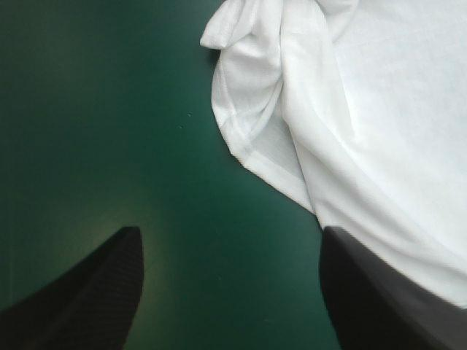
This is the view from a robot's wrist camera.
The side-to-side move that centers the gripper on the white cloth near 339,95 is 9 centimeters to the right.
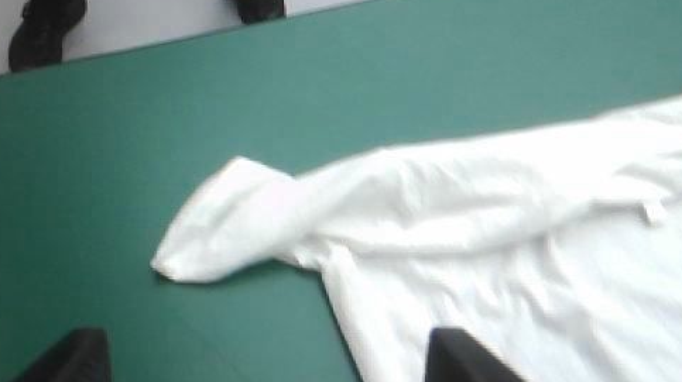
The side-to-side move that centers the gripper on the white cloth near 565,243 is 20 centimeters to the right.
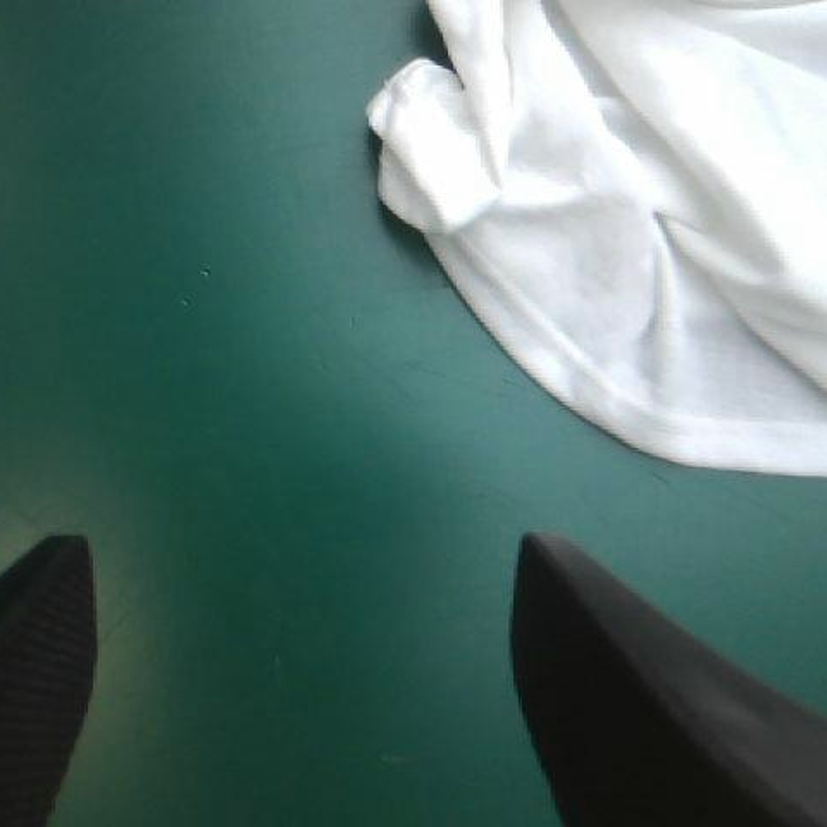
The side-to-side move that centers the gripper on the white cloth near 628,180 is 11 centimeters to the right.
